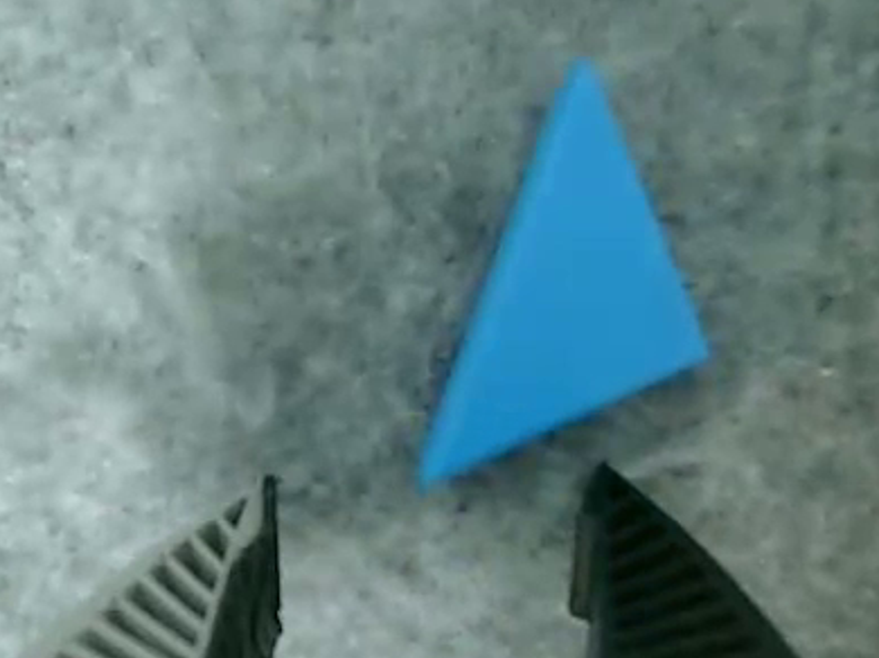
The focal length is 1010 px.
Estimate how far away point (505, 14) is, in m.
0.107
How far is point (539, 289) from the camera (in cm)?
10.7
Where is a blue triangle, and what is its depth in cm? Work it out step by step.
Position in the image: (584, 318)
Edge pixels: (491, 269), (706, 351)
Apparent size = sqrt((706 - 491)^2 + (351 - 269)^2) = 230 px
Actual size: about 2.5 cm
Depth = focal length * actual size / apparent size = 1010 * 2.5 / 230 = 11.0 cm
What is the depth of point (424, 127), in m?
0.110
